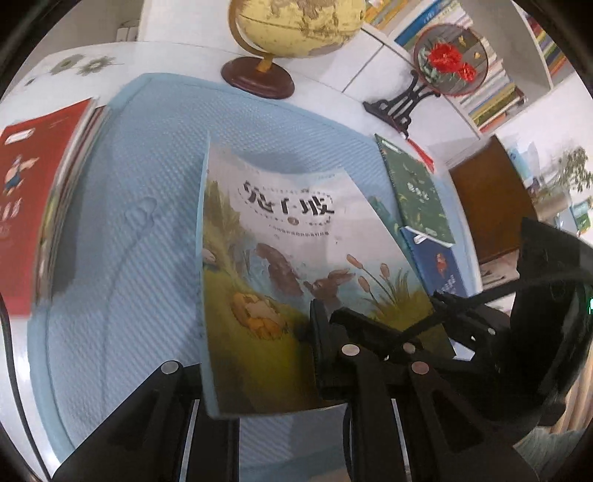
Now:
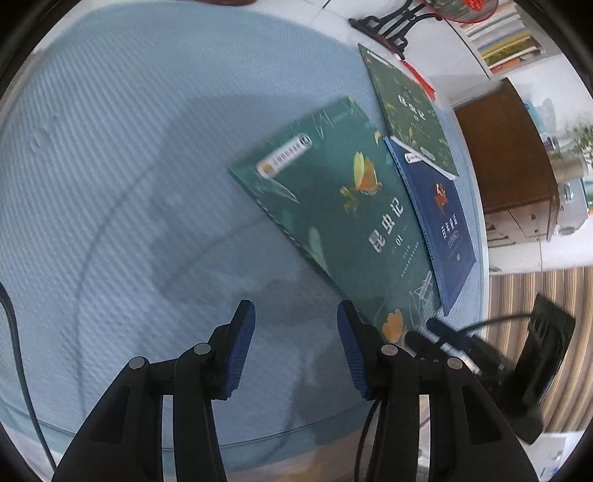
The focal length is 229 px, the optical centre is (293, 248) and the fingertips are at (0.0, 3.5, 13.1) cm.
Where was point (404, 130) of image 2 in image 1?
[414, 217]
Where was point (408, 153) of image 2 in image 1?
[417, 236]
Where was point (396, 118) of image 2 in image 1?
[408, 207]
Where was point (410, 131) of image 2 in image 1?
[418, 216]
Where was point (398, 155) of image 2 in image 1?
[410, 240]
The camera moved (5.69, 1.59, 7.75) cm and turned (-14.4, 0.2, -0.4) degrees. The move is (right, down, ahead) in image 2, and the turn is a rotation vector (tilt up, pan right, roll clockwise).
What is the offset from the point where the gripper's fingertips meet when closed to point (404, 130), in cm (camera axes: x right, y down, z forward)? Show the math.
In image 1: (414, 217)
Lens distortion: too large to triangulate
Depth ≈ 23.3 cm
Right of the camera ≈ 13.9 cm
Down from the camera ≈ -14.6 cm
From the fingertips = (right, down, depth) − fingertips = (13.9, -14.6, 23.3) − (0.0, 3.5, 13.1) = (13.9, -18.1, 10.2) cm
Is that point where the fingertips would close? no
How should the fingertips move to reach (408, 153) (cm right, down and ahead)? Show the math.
In image 1: (417, 236)
Lens distortion: too large to triangulate
Depth ≈ 23.4 cm
Right of the camera ≈ 13.9 cm
Down from the camera ≈ -11.4 cm
From the fingertips = (right, down, depth) − fingertips = (13.9, -11.4, 23.4) − (0.0, 3.5, 13.1) = (13.9, -14.9, 10.3) cm
Is that point where the fingertips would close? no
